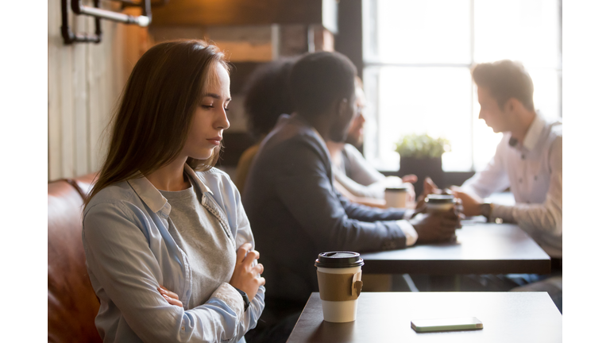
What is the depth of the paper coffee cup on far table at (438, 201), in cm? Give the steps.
Edges: (424, 201), (456, 201)
Actual span ≈ 11.1 cm
Span in pixels = 456 - 424 = 32 px
Focal length ≈ 540 px
Depth = focal length * actual span / span in pixels = 540 * 11.1 / 32 = 187.3 cm
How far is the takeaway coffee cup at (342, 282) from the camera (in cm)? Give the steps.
Edges: (339, 251), (339, 322)
Actual span ≈ 14.5 cm
Span in pixels = 322 - 251 = 71 px
Depth = focal length * actual span / span in pixels = 540 * 14.5 / 71 = 110.3 cm
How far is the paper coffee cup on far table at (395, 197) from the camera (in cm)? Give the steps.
Edges: (384, 196), (406, 196)
Actual span ≈ 10.0 cm
Span in pixels = 406 - 384 = 22 px
Depth = focal length * actual span / span in pixels = 540 * 10.0 / 22 = 245.5 cm
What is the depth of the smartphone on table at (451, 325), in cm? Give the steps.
Edges: (411, 326), (482, 322)
Actual span ≈ 13.8 cm
Span in pixels = sqrt((482 - 411)^2 + (326 - 322)^2) = 71 px
Depth = focal length * actual span / span in pixels = 540 * 13.8 / 71 = 105.0 cm
